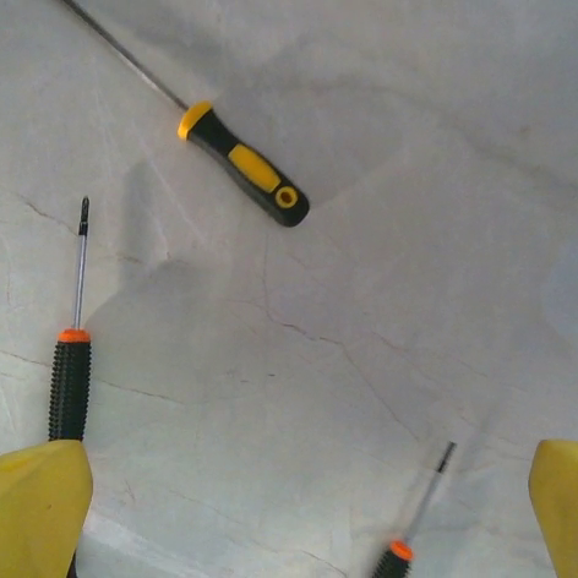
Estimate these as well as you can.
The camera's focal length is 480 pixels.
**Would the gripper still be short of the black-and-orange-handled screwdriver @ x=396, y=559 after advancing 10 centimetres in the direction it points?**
No

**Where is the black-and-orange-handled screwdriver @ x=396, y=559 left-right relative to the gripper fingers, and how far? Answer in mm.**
Approximately 38 millimetres right.

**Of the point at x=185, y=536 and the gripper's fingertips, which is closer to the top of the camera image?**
The gripper's fingertips are closer to the top edge than the point at x=185, y=536.

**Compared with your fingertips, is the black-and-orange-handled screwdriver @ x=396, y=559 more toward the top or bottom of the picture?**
The black-and-orange-handled screwdriver @ x=396, y=559 is closer to the bottom edge than the fingertips.

